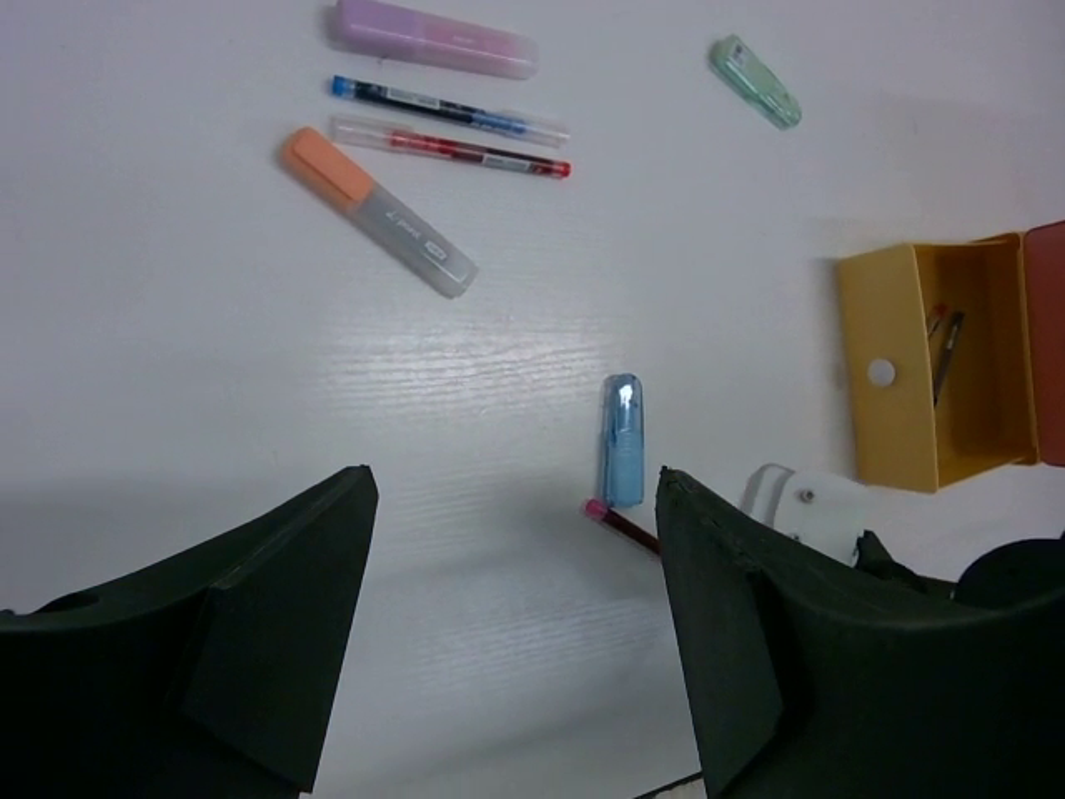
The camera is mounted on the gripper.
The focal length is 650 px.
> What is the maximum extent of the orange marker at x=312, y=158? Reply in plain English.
It's about 11.8 centimetres long.
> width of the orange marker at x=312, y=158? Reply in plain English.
I'd estimate 2.5 centimetres.
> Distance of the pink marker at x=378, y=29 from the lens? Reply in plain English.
34.2 centimetres or so.
